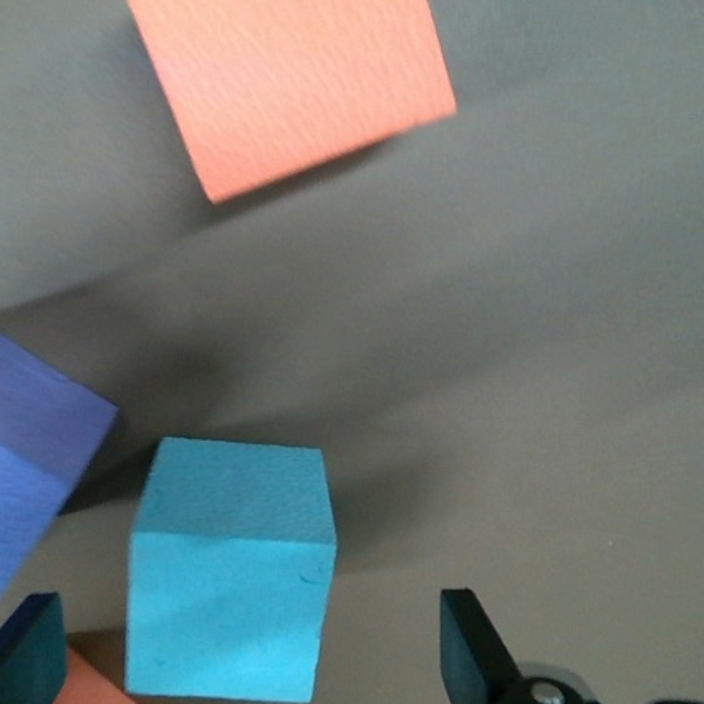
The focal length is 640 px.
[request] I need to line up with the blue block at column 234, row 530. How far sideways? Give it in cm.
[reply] left by 0.6 centimetres
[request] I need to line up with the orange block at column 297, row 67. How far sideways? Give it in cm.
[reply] right by 1.1 centimetres
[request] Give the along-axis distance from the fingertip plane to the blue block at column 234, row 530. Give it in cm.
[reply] 2.1 centimetres
